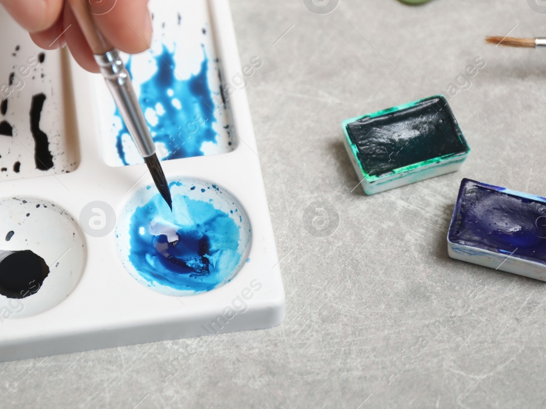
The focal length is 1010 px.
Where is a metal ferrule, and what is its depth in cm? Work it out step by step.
Pixel: (126, 99)
Opposite edges: (105, 52), (149, 154)
Span in the image = √((149 - 105)² + (154 - 52)²) = 111 px
Real span ≈ 2.5 cm
Depth = focal length × real span / span in the image = 1010 × 2.5 / 111 = 22.7 cm
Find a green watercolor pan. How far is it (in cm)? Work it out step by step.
Pixel: (405, 144)
Opposite edges: (349, 155), (463, 133)
Span in the image = √((463 - 349)² + (155 - 133)²) = 116 px
Real span ≈ 2.8 cm
Depth = focal length × real span / span in the image = 1010 × 2.8 / 116 = 24.4 cm
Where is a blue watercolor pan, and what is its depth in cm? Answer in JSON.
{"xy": [510, 230], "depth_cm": 23.3}
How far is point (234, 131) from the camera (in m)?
0.248
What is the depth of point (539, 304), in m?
0.233
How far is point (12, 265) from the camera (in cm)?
23.6
